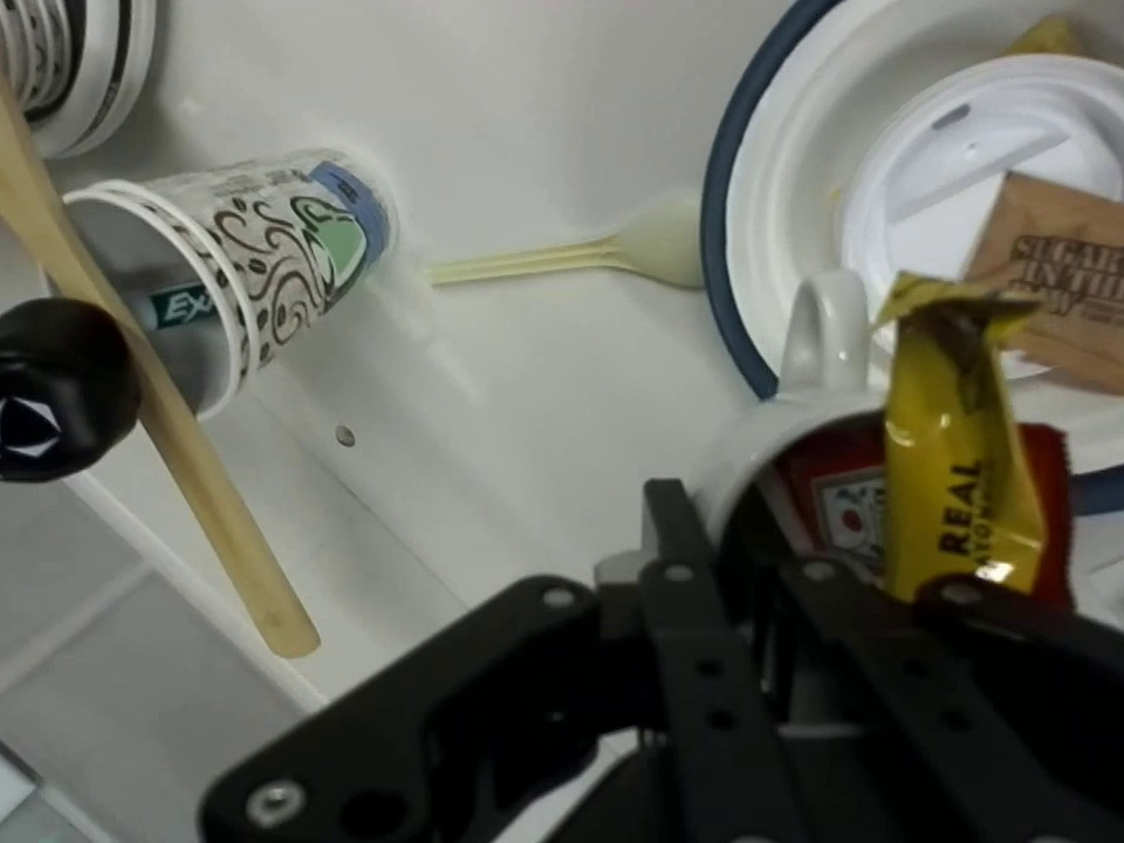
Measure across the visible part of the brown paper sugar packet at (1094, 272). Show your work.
Actual size ≈ 5.3 cm
Edges: (1058, 381), (1117, 203)
Apparent size = √((1117 - 1058)² + (381 - 203)²) = 188 px
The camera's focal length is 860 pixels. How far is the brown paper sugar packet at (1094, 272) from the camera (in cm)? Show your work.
Distance = focal length · actual size / apparent size = 860 · 5.3 / 188 = 24.2 cm
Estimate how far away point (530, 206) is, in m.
0.354
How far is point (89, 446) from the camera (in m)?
0.278
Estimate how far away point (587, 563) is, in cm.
44.5
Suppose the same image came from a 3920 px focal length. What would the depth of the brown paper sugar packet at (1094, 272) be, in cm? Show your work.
Distance = focal length · actual size / apparent size = 3920 · 5.3 / 188 = 110.5 cm
